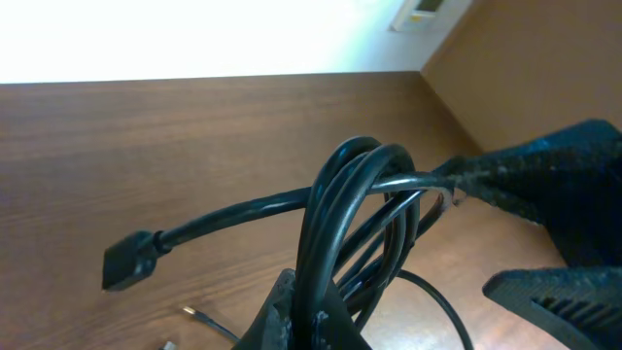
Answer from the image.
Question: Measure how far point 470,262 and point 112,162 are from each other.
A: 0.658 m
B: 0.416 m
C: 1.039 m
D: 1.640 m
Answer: A

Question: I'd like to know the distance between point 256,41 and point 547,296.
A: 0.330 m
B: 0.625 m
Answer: B

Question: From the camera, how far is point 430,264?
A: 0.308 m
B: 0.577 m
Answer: B

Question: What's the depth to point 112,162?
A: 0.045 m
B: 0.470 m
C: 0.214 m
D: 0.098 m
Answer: B

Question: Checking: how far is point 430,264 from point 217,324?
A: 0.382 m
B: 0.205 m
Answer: A

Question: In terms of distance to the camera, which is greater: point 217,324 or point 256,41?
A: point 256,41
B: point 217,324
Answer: A

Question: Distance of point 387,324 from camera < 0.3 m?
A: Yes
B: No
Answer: B

